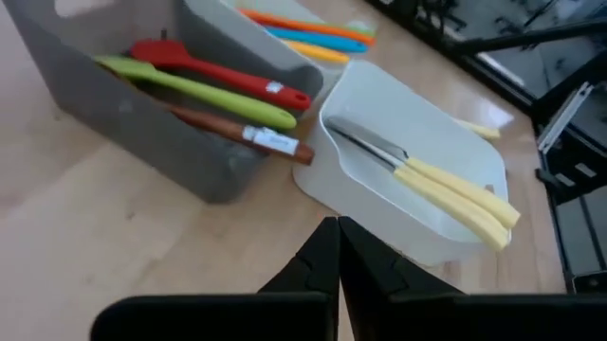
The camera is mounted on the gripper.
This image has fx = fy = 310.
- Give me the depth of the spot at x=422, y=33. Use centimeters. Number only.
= 63.6
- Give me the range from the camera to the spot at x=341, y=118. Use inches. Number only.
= 14.5
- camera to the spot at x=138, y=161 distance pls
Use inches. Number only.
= 9.7
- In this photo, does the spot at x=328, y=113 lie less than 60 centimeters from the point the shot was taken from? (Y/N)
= Y
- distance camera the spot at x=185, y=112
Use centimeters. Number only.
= 21.2
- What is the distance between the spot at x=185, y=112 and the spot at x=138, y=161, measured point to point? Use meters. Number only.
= 0.069
